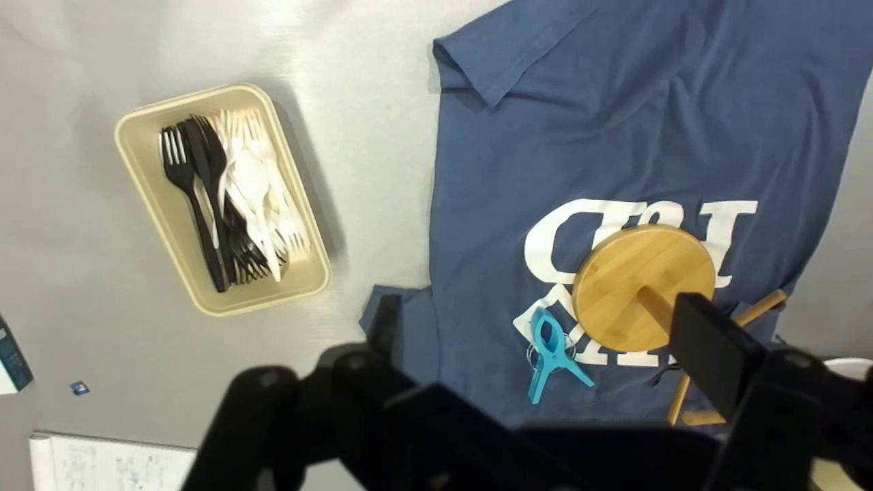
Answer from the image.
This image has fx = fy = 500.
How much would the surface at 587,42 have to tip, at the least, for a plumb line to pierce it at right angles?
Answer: About 3°.
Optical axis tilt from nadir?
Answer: About 23°.
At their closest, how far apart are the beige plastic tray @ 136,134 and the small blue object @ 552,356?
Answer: About 24.7 centimetres.
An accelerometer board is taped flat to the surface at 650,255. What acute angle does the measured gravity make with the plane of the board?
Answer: About 89°.
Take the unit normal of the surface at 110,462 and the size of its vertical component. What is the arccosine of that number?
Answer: About 1°.
